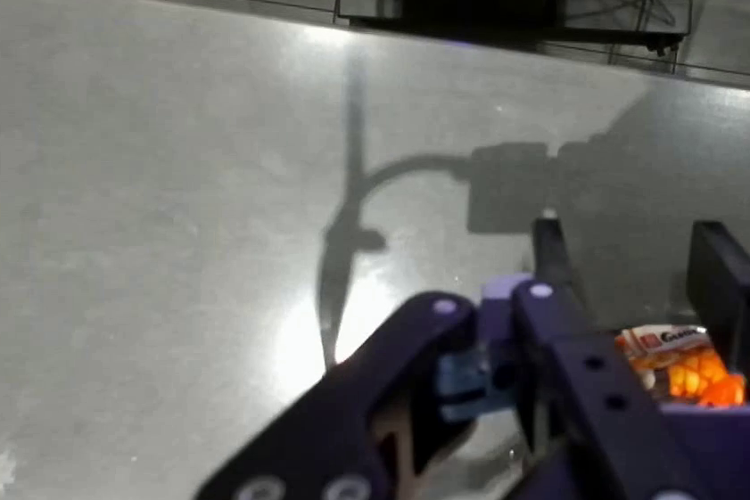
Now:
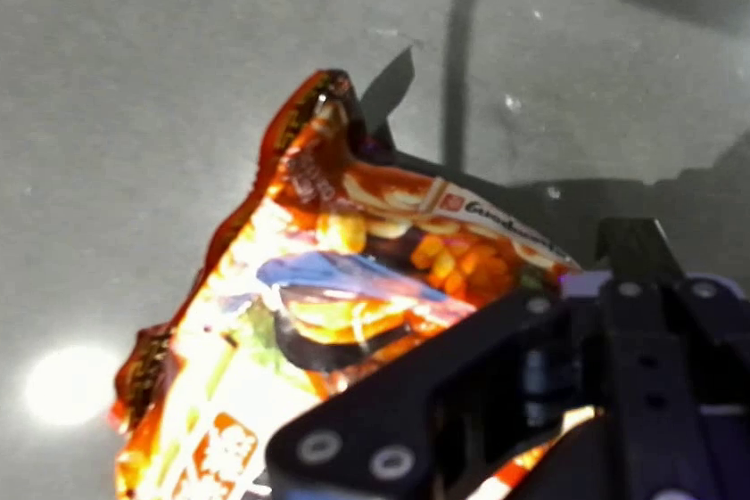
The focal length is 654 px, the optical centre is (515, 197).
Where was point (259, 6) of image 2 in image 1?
hidden
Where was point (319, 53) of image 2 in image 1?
hidden
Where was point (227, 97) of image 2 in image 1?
hidden
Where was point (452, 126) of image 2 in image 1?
hidden
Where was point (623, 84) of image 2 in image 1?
out of view
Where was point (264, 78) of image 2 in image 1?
hidden
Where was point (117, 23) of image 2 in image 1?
hidden
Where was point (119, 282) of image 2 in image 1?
out of view
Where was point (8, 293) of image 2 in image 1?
out of view
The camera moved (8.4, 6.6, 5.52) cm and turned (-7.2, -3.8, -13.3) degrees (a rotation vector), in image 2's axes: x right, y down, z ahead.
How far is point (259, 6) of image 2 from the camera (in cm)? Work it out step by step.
In image 1: hidden, so can't triangulate
Estimated depth ≈ 18.9 cm
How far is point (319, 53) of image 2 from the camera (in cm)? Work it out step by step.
In image 1: hidden, so can't triangulate
Estimated depth ≈ 19.0 cm
